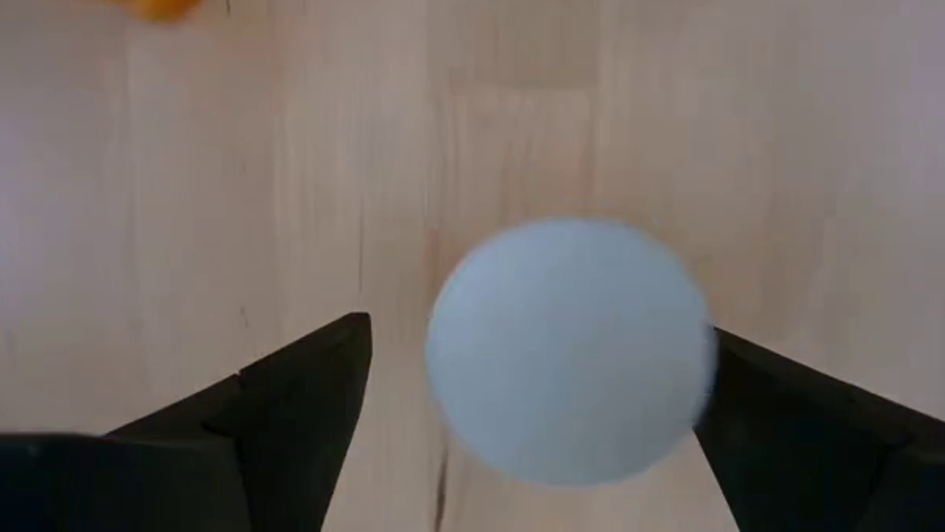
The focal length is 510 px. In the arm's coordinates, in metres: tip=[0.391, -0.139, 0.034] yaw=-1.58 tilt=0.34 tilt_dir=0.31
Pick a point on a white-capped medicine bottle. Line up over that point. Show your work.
White-capped medicine bottle: at (568, 351)
Going straight down, the gripper lands at: (523, 342)
Error right in the picture ≈ 0.008 m
Error up in the picture ≈ 0.004 m
Picture right, in the arm's axes = (cos(yaw), sin(yaw)) = (cos(-1.58), sin(-1.58)) = (-0.009, -1.000)
Picture up, in the arm's axes = (-sin(yaw), cos(yaw)) = (1.000, -0.009)
Move = error right * picture right + error up * picture up = 0.008 * (-0.009, -1.000) + 0.004 * (1.000, -0.009) = (0.004, -0.008) m
Goal = tip + move = (0.391, -0.139) + (0.004, -0.008) = (0.395, -0.147) m
Distance to move = sqrt(0.004^2 + (-0.008)^2) = 0.009 m
Lined up to begin with (within 0.02 m)? 0.009 < 0.02, so yes
